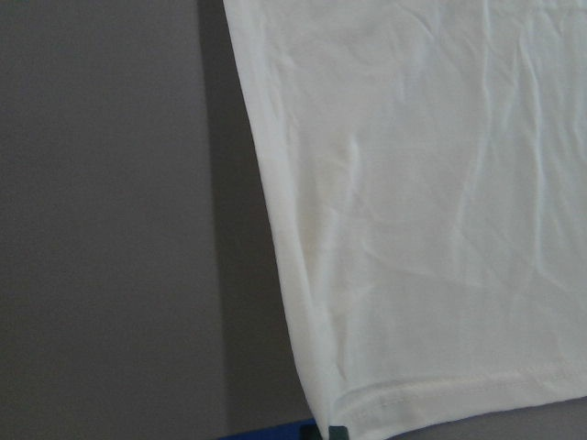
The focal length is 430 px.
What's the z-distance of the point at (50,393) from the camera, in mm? Estimated at 183mm.
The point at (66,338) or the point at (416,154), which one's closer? The point at (66,338) is nearer the lens.
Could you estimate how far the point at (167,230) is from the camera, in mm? Depth: 200mm.
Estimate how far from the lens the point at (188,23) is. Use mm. About 213mm from the camera.
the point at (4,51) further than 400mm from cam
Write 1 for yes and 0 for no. 0
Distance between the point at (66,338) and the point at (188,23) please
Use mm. My estimate is 160mm.
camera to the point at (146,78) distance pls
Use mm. Roughly 206mm.
